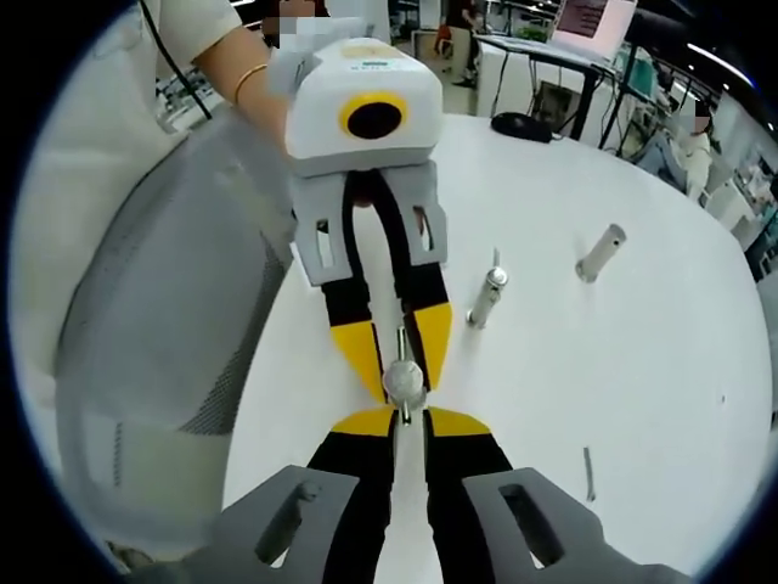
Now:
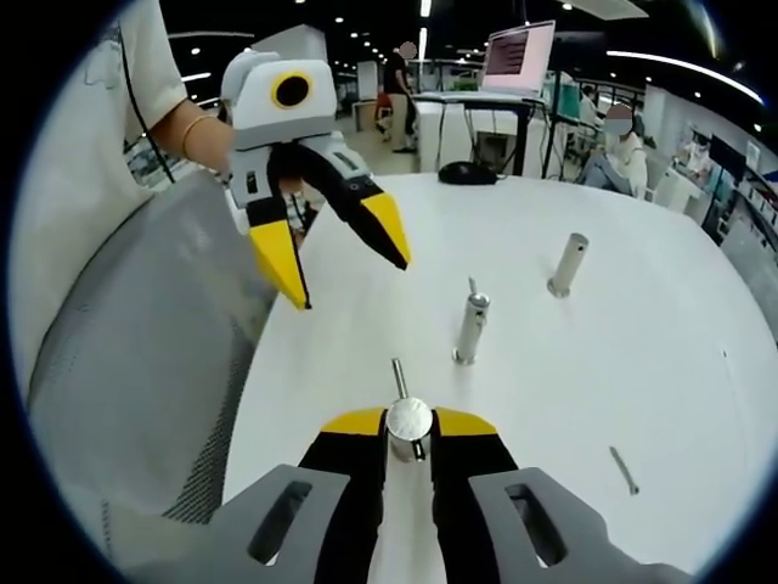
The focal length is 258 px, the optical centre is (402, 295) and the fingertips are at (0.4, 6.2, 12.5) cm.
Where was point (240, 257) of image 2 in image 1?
[277, 182]
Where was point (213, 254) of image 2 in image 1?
[252, 178]
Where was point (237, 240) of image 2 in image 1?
[278, 162]
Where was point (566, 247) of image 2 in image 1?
[603, 236]
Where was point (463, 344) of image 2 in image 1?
[477, 309]
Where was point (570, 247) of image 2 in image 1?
[606, 238]
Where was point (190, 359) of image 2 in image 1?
[220, 281]
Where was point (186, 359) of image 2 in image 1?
[217, 282]
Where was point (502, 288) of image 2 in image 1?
[528, 262]
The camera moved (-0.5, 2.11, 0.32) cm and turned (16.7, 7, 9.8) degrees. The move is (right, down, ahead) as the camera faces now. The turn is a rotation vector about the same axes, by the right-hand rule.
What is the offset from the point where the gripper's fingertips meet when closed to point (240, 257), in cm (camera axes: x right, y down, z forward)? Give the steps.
Match in image 1: (277, 182)
Lens distortion: too large to triangulate
Depth by eye ≈ 23.7 cm
Right of the camera ≈ -17.5 cm
Down from the camera ≈ -4.1 cm
Offset = (right, down, depth) - fingertips = (-17.5, -4.1, 23.7) - (0.4, 6.2, 12.5) = (-17.9, -10.3, 11.2) cm
Is that point where the fingertips would close? no
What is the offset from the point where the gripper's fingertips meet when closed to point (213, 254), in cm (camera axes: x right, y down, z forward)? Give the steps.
Match in image 1: (252, 178)
Lens distortion: too large to triangulate
Depth by eye ≈ 21.0 cm
Right of the camera ≈ -19.4 cm
Down from the camera ≈ -4.2 cm
Offset = (right, down, depth) - fingertips = (-19.4, -4.2, 21.0) - (0.4, 6.2, 12.5) = (-19.8, -10.4, 8.5) cm
Is that point where the fingertips would close? no
